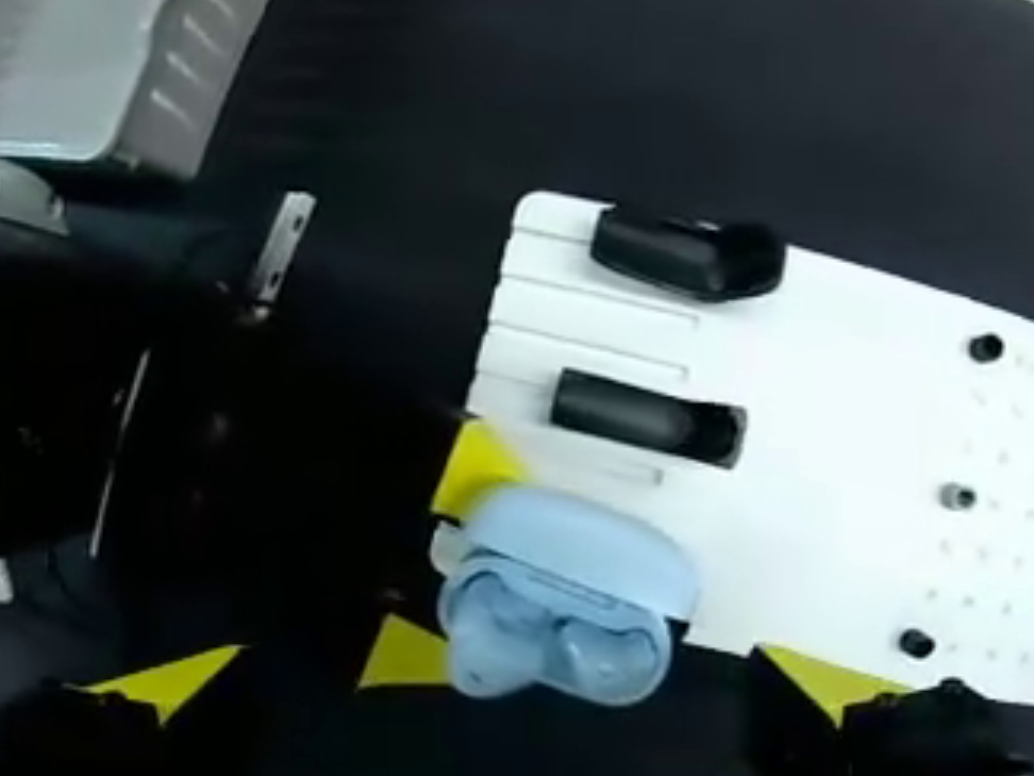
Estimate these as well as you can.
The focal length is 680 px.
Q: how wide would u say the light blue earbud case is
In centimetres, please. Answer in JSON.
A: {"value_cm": 4.8}
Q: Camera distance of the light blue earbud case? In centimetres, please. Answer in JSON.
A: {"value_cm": 12.9}
